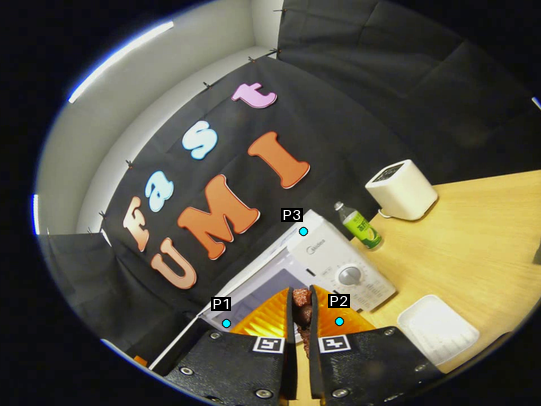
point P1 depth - 0.334 metres
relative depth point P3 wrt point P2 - 0.233 metres
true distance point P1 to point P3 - 0.327 metres
